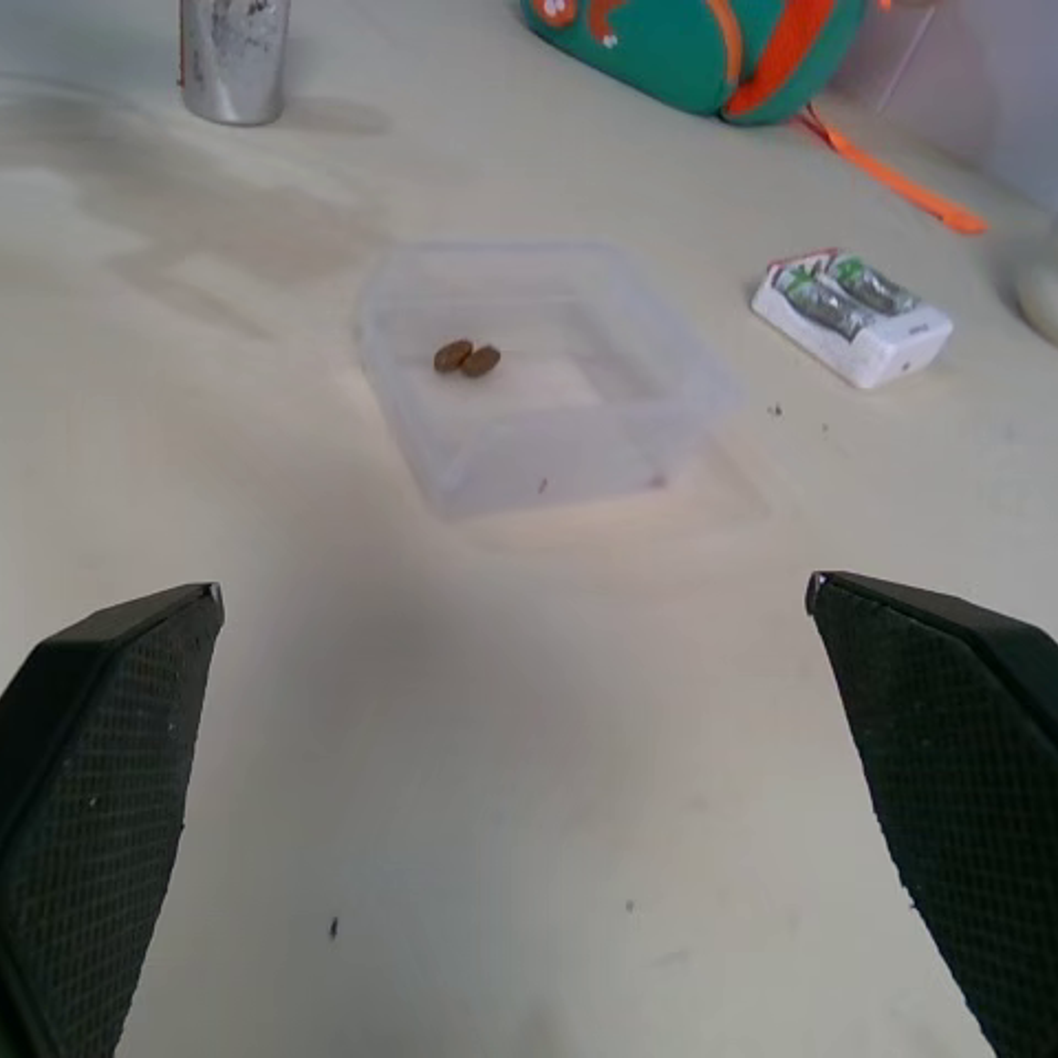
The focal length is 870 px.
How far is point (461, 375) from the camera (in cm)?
32.8
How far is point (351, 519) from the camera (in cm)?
26.7
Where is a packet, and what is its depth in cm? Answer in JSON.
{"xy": [851, 316], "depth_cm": 38.1}
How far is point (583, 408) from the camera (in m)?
0.328
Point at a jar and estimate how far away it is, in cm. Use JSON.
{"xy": [236, 58], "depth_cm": 41.5}
